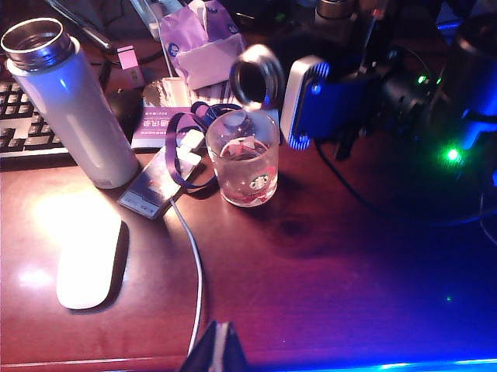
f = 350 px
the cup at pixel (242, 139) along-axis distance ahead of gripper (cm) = 29.6
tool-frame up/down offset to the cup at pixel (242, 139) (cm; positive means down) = 6.0
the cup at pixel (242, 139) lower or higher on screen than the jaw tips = higher
